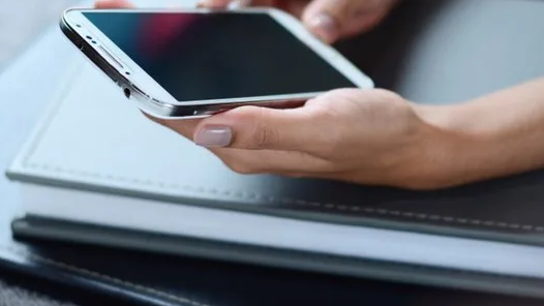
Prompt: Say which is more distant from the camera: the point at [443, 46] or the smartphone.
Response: point at [443, 46]

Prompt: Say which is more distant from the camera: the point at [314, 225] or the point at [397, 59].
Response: point at [397, 59]

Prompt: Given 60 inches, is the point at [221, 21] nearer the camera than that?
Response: Yes

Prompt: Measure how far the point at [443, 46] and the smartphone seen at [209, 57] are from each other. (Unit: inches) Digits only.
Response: 6.0

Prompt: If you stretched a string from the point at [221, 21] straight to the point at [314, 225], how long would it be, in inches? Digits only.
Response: 5.0

